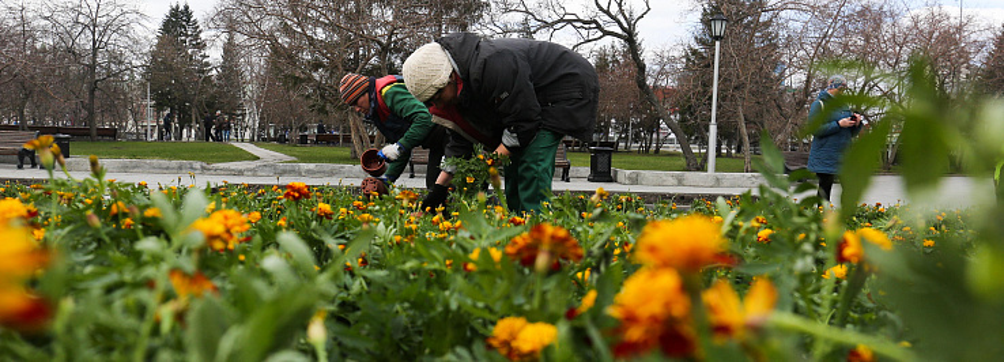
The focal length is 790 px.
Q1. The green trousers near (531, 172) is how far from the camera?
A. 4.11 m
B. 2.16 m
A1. A. 4.11 m

